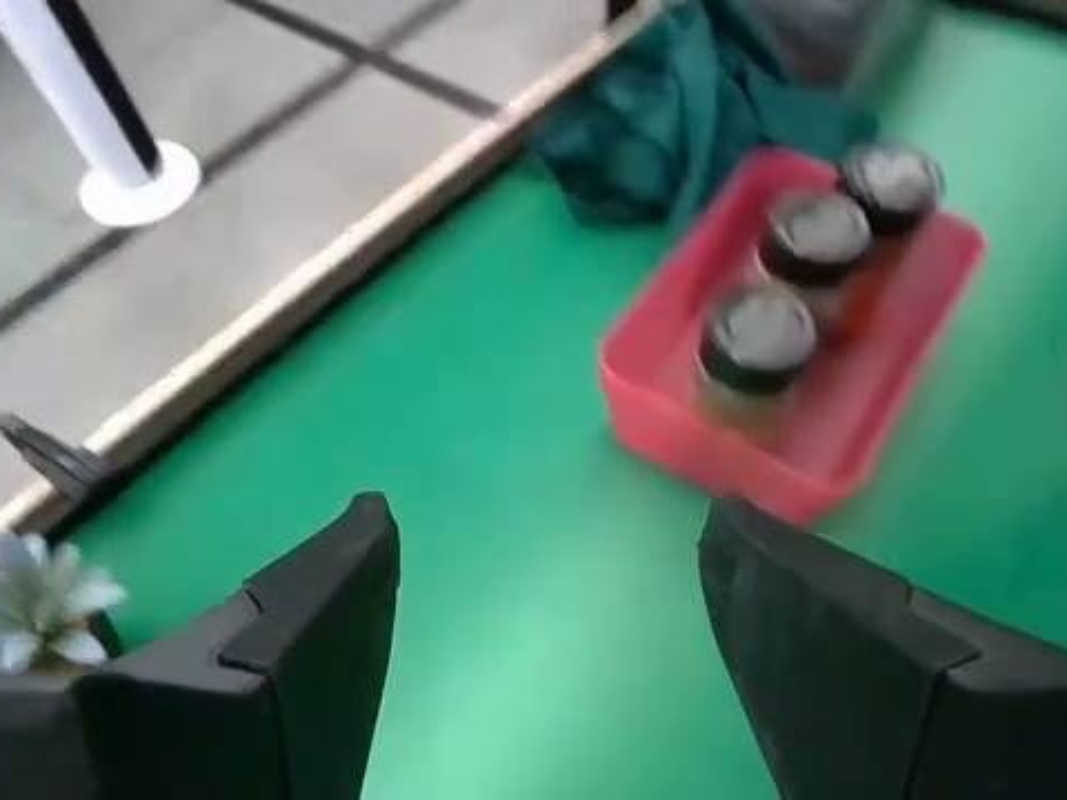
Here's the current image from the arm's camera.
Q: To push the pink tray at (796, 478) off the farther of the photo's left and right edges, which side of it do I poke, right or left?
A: Right
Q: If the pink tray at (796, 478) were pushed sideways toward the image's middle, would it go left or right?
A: Left
